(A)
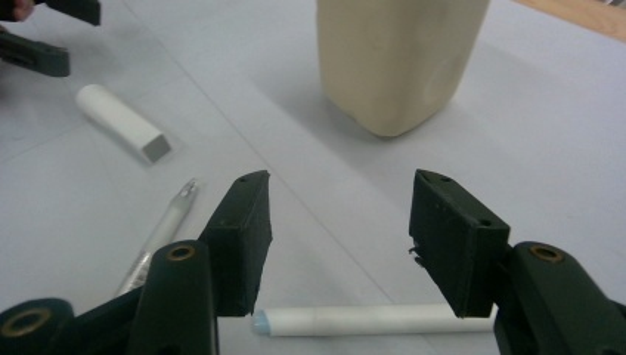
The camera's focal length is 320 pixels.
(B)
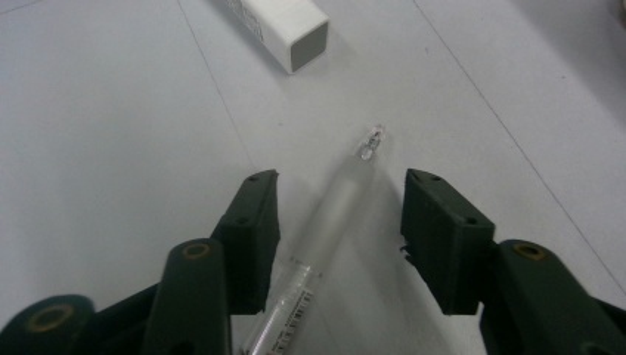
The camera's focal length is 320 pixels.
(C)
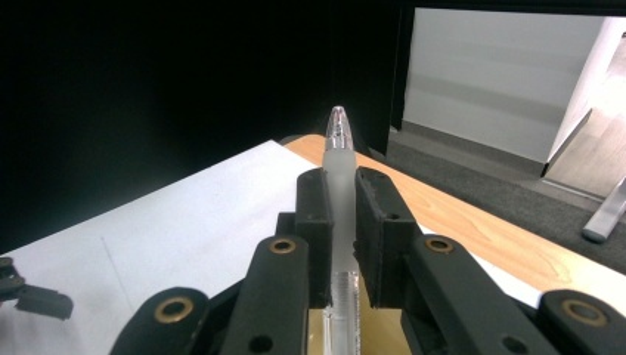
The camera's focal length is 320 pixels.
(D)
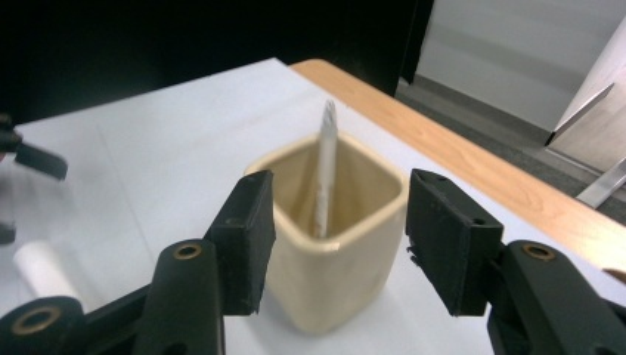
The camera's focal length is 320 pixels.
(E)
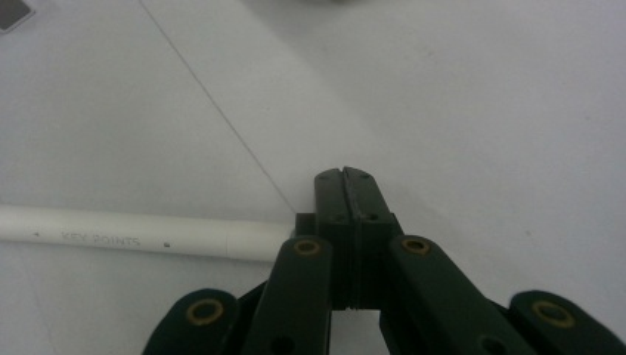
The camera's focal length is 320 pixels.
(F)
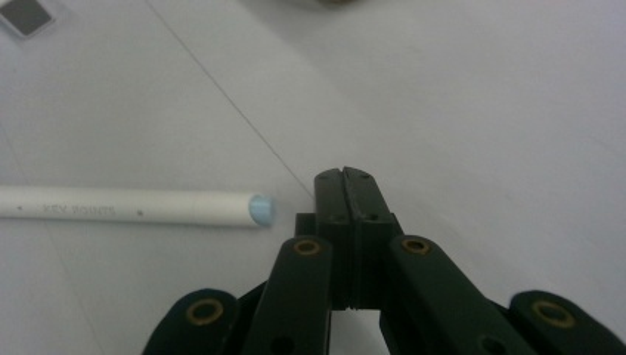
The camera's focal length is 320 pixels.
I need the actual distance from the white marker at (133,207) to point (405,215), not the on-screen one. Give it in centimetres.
~10.5 cm
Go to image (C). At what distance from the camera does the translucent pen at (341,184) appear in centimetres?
About 9.4 cm from the camera.
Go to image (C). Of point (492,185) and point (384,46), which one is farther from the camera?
Probably point (492,185).
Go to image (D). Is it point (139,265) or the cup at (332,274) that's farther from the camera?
Point (139,265) is further away.
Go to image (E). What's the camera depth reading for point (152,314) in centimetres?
Depth: 11.0 cm.
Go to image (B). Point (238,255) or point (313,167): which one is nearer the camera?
I'd say point (238,255).
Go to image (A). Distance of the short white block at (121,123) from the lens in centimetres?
The depth is 22.6 cm.
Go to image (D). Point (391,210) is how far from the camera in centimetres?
It's roughly 16.8 cm from the lens.
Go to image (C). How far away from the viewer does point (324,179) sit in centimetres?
I'd estimate 9.4 cm.
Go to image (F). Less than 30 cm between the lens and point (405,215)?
yes
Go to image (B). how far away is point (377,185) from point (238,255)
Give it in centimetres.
About 6.2 cm, straight-line.
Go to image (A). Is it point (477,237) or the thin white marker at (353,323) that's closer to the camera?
The nearer one is point (477,237).
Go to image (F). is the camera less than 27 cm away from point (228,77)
yes
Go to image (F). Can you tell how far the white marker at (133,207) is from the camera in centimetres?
Depth: 12.2 cm.
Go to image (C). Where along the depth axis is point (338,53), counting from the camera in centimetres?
130.2 cm or so.
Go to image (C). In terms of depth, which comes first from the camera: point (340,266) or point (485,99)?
The closer one is point (340,266).
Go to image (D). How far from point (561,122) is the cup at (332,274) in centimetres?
Just about 161.7 cm.
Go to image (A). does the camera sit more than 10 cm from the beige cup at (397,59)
yes
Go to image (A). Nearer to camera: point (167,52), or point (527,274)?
Point (527,274) is the nearer one.
